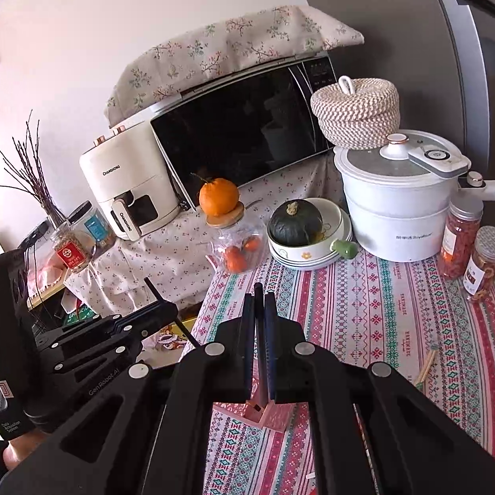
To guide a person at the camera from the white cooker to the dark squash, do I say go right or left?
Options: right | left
left

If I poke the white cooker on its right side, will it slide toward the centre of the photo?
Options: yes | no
yes

